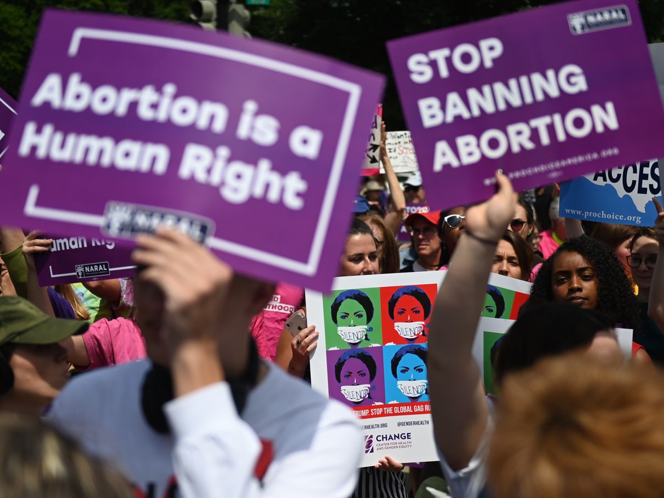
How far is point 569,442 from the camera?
279 cm

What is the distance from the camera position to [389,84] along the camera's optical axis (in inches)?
1560

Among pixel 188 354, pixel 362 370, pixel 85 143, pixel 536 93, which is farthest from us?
pixel 362 370

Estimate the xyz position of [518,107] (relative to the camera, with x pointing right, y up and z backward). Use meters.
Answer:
(0.50, 0.38, -4.56)

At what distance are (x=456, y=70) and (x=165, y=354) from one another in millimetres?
1379

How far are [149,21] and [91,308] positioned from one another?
6447 mm

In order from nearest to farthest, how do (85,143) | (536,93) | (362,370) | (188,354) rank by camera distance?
(188,354), (85,143), (536,93), (362,370)

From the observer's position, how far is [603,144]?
461cm

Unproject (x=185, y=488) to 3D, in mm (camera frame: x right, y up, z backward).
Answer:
(-263, -432, -3086)

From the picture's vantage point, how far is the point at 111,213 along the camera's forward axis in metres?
3.57

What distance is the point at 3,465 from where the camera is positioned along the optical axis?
2599 millimetres

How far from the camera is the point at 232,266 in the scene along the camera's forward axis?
3468 mm

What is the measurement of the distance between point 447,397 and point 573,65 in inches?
41.6

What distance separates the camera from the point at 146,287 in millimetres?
3531

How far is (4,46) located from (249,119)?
4913 cm

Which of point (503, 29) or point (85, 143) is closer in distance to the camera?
point (85, 143)

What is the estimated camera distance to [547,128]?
4.58 m

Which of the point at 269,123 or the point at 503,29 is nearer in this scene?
the point at 269,123

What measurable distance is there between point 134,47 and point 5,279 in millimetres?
6197

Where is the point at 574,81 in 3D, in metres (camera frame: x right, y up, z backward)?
(0.65, 0.45, -4.62)

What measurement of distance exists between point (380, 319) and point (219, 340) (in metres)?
4.60

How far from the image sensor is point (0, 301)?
5049mm

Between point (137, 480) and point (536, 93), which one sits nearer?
point (137, 480)
